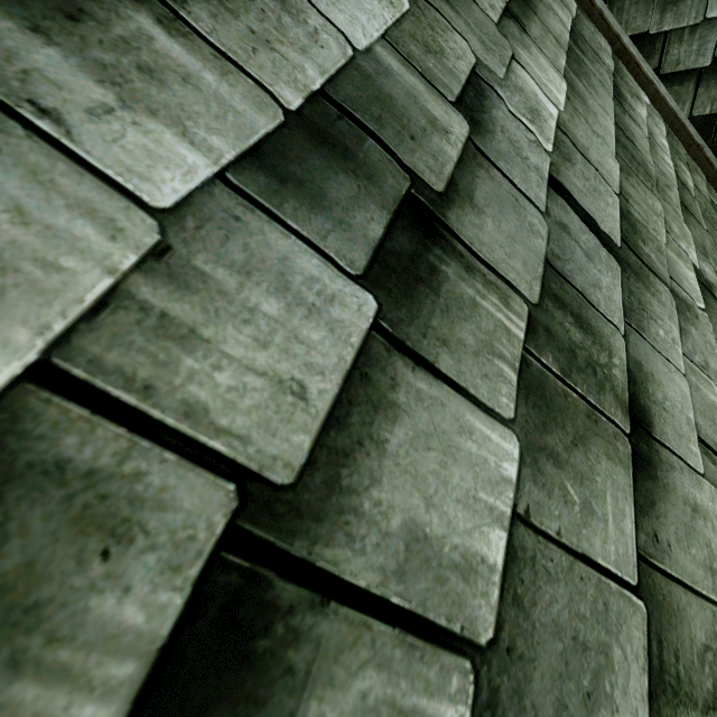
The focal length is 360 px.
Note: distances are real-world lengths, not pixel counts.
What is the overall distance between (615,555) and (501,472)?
2.28ft

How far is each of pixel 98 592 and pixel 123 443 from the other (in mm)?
262

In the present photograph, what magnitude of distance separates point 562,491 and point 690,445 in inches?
56.9

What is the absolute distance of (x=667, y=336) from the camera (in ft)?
8.39

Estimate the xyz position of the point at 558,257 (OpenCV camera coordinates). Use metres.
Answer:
(1.15, -0.58, 2.07)

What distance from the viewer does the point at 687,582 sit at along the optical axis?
1672 millimetres

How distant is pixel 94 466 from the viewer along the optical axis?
27.4 inches

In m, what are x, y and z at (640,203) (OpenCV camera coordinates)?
(2.60, -1.43, 3.31)

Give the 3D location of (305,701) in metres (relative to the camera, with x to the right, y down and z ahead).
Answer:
(-0.11, 0.72, 0.75)

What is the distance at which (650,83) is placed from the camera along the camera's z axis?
206 inches

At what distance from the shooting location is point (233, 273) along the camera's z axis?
38.5 inches

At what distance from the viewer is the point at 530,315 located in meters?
1.70

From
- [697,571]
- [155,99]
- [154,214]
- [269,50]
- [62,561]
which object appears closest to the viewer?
[62,561]

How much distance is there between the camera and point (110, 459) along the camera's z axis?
71cm

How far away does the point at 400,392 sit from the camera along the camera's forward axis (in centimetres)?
115

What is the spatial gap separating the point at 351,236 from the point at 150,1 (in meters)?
0.95

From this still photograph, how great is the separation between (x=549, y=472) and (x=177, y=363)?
4.51 ft

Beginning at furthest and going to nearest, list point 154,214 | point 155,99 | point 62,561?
1. point 155,99
2. point 154,214
3. point 62,561

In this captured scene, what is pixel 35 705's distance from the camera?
564 millimetres

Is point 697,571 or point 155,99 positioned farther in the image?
point 697,571

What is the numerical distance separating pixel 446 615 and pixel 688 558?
1.59 metres

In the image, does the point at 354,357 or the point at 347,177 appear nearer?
the point at 354,357
